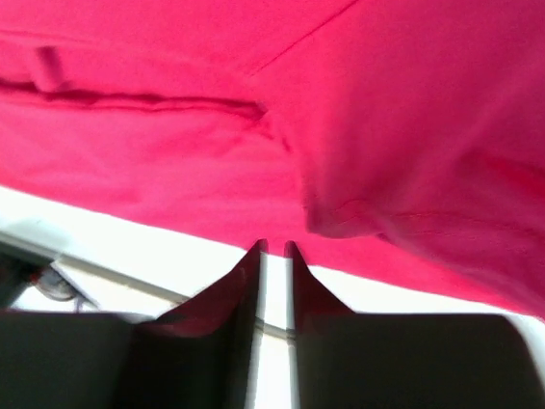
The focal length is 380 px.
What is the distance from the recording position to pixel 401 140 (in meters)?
0.115

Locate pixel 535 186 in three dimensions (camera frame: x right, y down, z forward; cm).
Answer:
(8.1, -0.5, 11.1)

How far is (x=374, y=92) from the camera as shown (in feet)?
0.348

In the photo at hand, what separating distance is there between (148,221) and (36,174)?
93 mm

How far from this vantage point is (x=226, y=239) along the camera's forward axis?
22.8 cm

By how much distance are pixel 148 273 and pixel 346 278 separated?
0.199 metres

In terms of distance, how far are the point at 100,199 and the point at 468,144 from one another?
0.228 meters

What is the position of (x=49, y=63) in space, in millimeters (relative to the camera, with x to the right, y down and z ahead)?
(-97, -61, 167)

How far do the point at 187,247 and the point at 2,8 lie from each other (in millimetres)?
161

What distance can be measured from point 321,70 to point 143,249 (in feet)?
0.766

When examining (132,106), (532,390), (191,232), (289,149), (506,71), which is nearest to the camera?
(532,390)

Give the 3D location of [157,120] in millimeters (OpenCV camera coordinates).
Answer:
(-49, -36, 163)

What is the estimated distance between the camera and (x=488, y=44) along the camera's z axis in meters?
0.088

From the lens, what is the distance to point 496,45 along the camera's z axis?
0.088 meters

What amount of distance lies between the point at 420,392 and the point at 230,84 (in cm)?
12.3

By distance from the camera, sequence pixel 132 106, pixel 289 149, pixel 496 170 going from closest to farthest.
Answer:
pixel 496 170, pixel 289 149, pixel 132 106

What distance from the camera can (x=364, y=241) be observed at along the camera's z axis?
171mm

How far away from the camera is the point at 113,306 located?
44.7 centimetres

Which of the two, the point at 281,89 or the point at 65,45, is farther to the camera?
the point at 65,45

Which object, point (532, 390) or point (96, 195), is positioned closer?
point (532, 390)

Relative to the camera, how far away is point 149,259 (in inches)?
12.21

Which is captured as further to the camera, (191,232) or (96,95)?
(191,232)

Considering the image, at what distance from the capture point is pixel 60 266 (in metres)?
0.414
